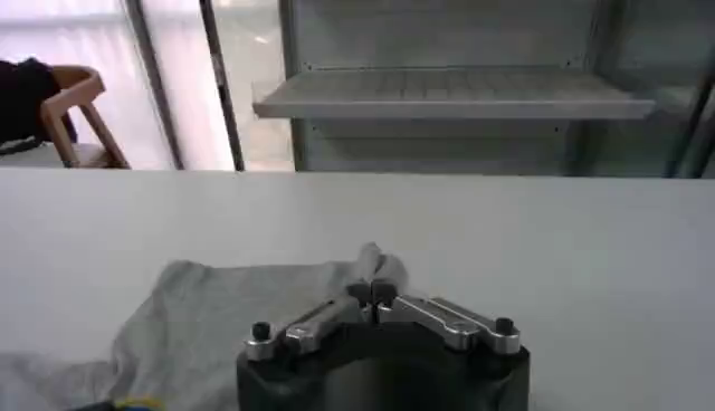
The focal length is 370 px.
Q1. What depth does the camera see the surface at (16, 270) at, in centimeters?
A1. It's roughly 25.3 cm from the lens.

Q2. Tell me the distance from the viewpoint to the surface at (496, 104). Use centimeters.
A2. Around 81.0 cm.

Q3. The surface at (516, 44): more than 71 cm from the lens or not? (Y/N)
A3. Y

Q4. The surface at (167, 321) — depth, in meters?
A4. It's roughly 0.207 m from the lens.

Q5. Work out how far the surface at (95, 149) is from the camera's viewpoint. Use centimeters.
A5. 144.8 cm from the camera.

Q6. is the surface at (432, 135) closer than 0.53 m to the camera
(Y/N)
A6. N

